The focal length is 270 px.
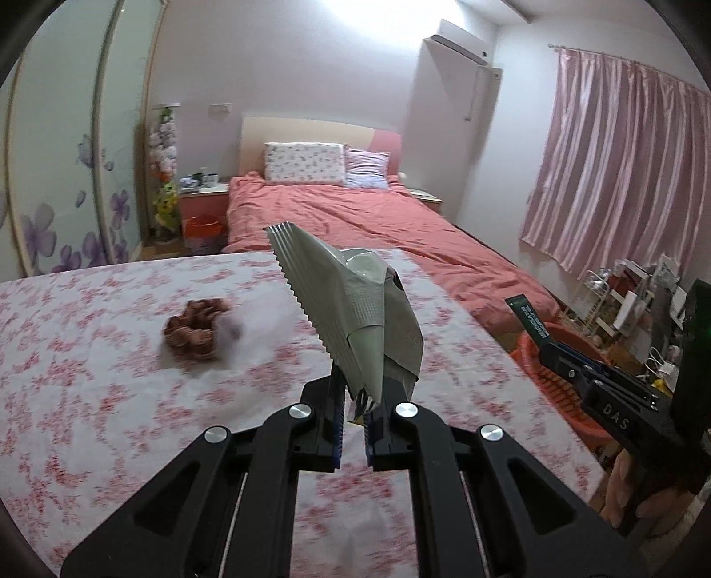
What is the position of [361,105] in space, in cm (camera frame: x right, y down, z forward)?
(7.3, -170.3, 211.7)

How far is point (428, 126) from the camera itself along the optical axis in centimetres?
246.2

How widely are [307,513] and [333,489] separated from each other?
31mm

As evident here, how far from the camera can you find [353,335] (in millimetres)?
93

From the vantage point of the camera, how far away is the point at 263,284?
400 millimetres

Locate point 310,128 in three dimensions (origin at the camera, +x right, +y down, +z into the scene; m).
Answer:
(-0.368, -1.374, 2.025)

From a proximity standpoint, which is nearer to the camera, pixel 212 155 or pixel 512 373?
pixel 512 373

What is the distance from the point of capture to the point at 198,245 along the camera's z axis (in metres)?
1.78

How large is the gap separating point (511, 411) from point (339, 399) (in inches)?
11.11

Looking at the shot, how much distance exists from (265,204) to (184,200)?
0.80 meters

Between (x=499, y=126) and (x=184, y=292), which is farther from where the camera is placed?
(x=499, y=126)

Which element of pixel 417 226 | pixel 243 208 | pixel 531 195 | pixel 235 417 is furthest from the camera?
pixel 531 195

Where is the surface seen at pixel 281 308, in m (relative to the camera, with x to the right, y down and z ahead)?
(-0.098, 0.024, 0.358)

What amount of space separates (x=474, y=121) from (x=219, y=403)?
3551 millimetres

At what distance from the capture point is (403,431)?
0.07 metres

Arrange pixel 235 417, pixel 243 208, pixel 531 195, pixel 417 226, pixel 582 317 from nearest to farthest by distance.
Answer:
pixel 235 417, pixel 243 208, pixel 417 226, pixel 582 317, pixel 531 195

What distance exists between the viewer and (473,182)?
2.96 m

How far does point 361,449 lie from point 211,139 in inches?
95.49

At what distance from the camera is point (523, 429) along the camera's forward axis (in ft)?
0.79

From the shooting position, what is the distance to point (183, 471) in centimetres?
4.8

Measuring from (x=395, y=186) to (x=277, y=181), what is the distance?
3.541 feet

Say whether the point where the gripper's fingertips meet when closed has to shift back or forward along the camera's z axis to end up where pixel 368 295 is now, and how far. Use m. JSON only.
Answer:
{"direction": "back", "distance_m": 0.029}

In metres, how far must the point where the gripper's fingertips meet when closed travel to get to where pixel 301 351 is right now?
0.18

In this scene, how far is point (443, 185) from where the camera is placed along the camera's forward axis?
2945mm

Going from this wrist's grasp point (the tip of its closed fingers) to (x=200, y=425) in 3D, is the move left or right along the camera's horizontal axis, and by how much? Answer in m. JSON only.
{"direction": "left", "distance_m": 0.137}

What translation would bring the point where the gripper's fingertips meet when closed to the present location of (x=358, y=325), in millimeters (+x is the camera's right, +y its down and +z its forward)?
(2, -23, -37)
